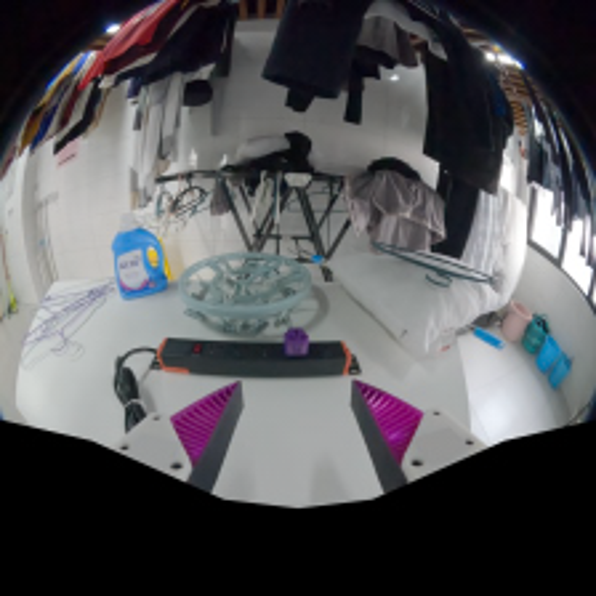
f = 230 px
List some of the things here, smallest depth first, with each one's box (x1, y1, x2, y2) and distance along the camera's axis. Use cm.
- black power strip: [154, 338, 362, 378]; 33.6 cm
- purple cube: [285, 327, 309, 357]; 34.9 cm
- wire clothes hanger: [372, 242, 495, 287]; 47.2 cm
- blue brush: [474, 327, 506, 349]; 48.8 cm
- blue detergent bottle: [112, 213, 168, 301]; 50.8 cm
- black drying rack: [157, 170, 351, 261]; 94.1 cm
- gray shirt: [343, 170, 447, 250]; 98.8 cm
- black pants: [434, 170, 479, 258]; 102.6 cm

